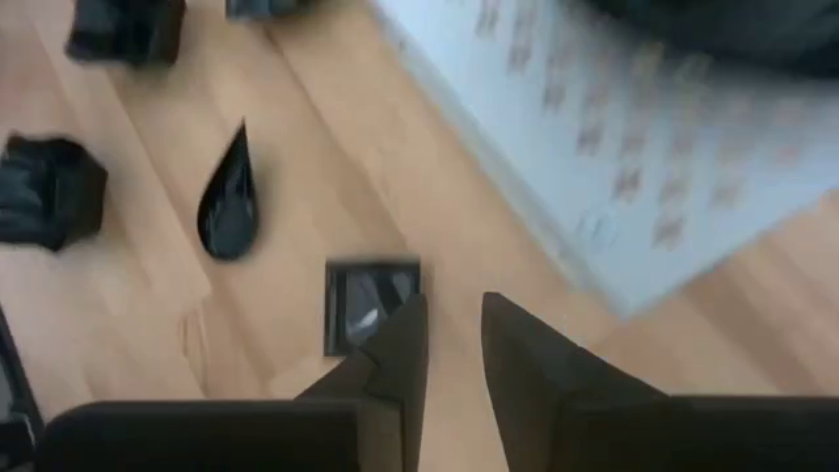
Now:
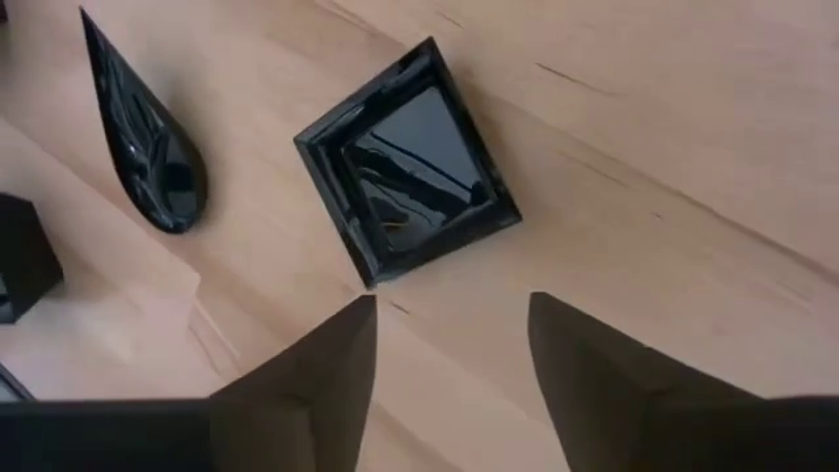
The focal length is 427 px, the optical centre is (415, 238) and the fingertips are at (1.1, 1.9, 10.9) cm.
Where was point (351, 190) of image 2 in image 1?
[341, 297]
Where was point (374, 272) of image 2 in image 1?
[330, 347]
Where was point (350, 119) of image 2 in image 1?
[361, 264]
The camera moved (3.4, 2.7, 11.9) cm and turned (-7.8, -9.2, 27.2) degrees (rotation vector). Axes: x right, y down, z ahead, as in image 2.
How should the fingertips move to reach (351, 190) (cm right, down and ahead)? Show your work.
In image 1: (341, 297)
Lens distortion: small
With the camera's turn undone = (341, 297) rotated by (7.8, 9.2, -27.2) degrees = (429, 251)
Disparity in x = 429 - 351 = 78 px
Pixels from centre = 429 - 415 = 14 px
Depth = (focal length * move right - pixels from centre * move ahead) / disparity = (427 * 3.4 - 14 * 11.9) / 78 = (1451.8 - 166.6) / 78 = 1285.2 / 78 = 16.5 cm
Right of the camera = (x - centre x) * depth / focal length = (351 - 415) * 16.5 / 427 = -2.5 cm
Down from the camera = (y - centre y) * depth / focal length = (190 - 238) * 16.5 / 427 = -1.9 cm
From the fingertips = (right, down, depth) - fingertips = (-2.5, -1.9, 16.5) - (1.1, 1.9, 10.9) = (-3.6, -3.8, 5.6) cm
Between the fingers? no
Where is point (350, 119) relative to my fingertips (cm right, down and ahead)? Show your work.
In image 1: (361, 264)
Lens distortion: small
With the camera's turn undone = (361, 264) rotated by (7.8, 9.2, -27.2) degrees = (432, 214)
Disparity in y = 214 - 119 = 95 px
Pixels from centre = 214 - 238 = -24 px
Depth = (focal length * move down - pixels from centre * move ahead) / disparity = (427 * 2.7 - (-24) * 11.9) / 95 = (1152.9 - (-285.6)) / 95 = 1438.5 / 95 = 15.1 cm
Right of the camera = (x - centre x) * depth / focal length = (350 - 415) * 15.1 / 427 = -2.3 cm
Down from the camera = (y - centre y) * depth / focal length = (119 - 238) * 15.1 / 427 = -4.2 cm
From the fingertips = (right, down, depth) - fingertips = (-2.3, -4.2, 15.1) - (1.1, 1.9, 10.9) = (-3.4, -6.1, 4.2) cm
Between the fingers? no
